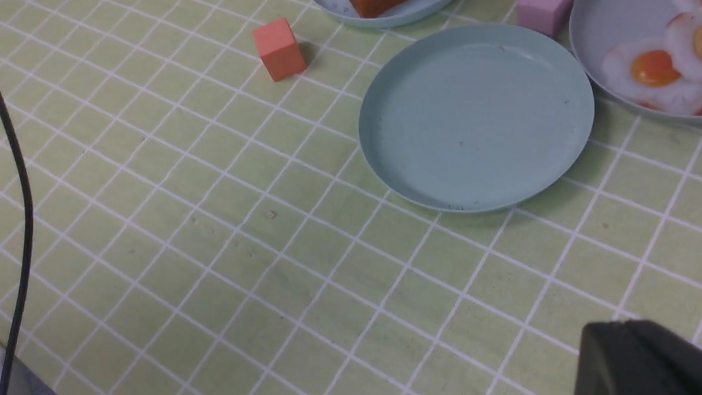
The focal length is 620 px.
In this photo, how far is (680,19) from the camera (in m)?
0.481

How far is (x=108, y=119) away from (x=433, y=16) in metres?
0.331

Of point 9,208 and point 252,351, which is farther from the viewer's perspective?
point 9,208

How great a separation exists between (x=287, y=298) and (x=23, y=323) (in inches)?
9.10

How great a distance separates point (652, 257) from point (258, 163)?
32.4 centimetres

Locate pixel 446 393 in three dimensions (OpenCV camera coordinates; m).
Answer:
(0.064, 0.131, 0.407)

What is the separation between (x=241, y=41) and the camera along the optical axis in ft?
2.077

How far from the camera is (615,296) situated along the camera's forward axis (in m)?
0.411

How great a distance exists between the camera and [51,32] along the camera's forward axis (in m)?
0.719

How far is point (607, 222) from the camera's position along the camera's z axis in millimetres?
439

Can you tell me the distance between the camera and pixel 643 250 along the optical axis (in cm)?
42.2

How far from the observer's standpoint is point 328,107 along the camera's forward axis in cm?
55.9

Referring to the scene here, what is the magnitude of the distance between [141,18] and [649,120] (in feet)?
1.722

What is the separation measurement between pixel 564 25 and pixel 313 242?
0.285 metres

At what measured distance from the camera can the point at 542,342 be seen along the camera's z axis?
16.05 inches

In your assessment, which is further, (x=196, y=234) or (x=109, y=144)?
(x=109, y=144)

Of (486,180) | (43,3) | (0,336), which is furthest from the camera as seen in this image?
(43,3)

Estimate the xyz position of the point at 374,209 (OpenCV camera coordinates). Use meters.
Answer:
(0.019, 0.010, 0.494)

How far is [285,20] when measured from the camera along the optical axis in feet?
1.901

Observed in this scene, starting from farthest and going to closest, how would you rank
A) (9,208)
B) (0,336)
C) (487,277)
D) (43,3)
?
1. (43,3)
2. (9,208)
3. (0,336)
4. (487,277)

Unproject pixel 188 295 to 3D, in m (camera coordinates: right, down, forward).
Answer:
(-0.130, 0.079, 0.497)

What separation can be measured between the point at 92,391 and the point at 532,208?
362 mm

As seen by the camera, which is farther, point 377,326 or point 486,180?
point 486,180
